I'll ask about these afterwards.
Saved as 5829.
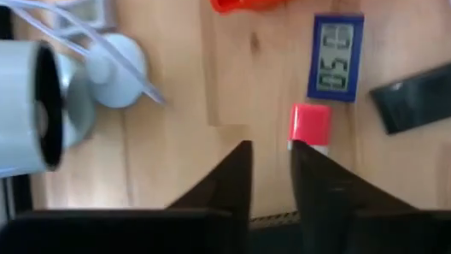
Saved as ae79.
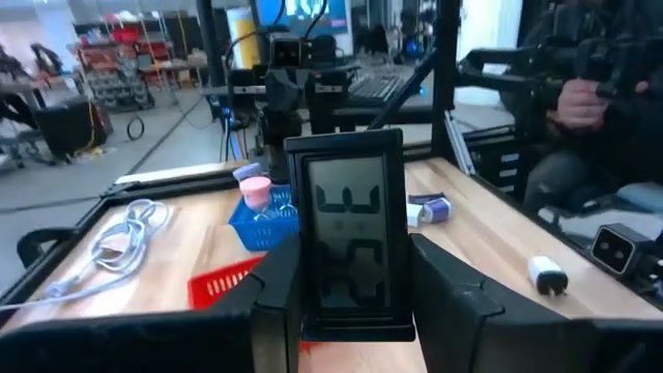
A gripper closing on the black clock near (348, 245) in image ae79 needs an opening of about 3 cm.
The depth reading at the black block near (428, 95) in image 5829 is 18 cm.
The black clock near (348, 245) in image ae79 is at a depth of 10 cm.
